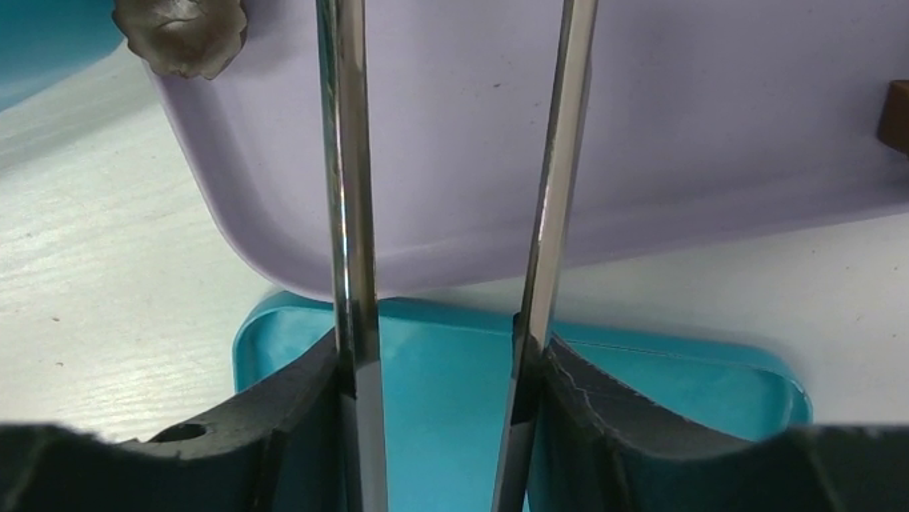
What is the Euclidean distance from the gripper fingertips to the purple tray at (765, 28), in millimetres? 105 millimetres.
